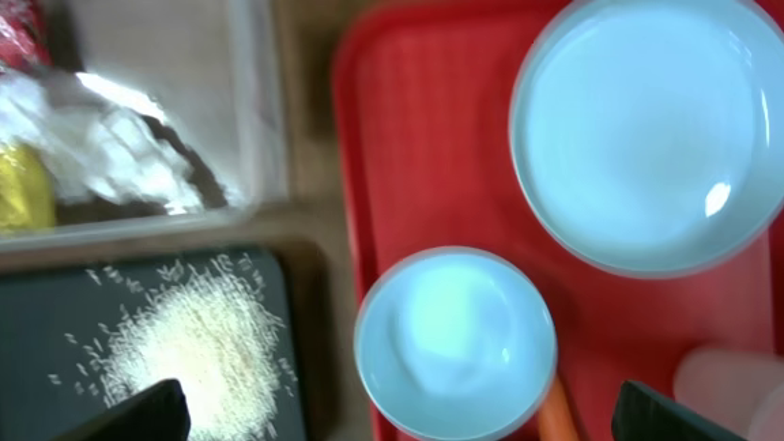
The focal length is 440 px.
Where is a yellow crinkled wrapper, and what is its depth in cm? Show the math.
Pixel: (11, 196)
Edges: (10, 147), (10, 233)
Span in pixels = 233 - 147 = 86 px
Real span ≈ 5.2 cm
Distance from the camera = focal length × real span / span in pixels = 440 × 5.2 / 86 = 26.6 cm
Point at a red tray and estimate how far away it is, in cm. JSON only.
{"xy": [432, 55], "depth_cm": 29.8}
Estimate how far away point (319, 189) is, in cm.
30.8
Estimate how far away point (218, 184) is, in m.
0.310
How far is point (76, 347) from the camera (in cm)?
32.1
